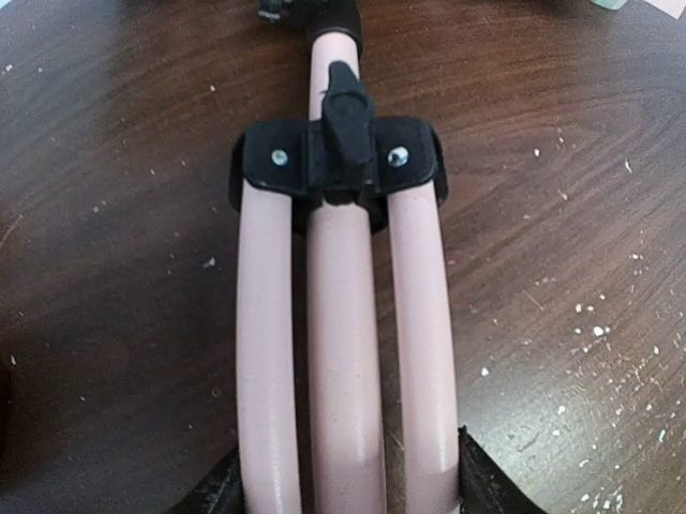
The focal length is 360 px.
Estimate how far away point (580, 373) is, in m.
0.132
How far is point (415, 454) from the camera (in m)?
0.074
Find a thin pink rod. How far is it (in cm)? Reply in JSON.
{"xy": [268, 444], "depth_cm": 7.1}
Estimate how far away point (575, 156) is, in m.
0.159
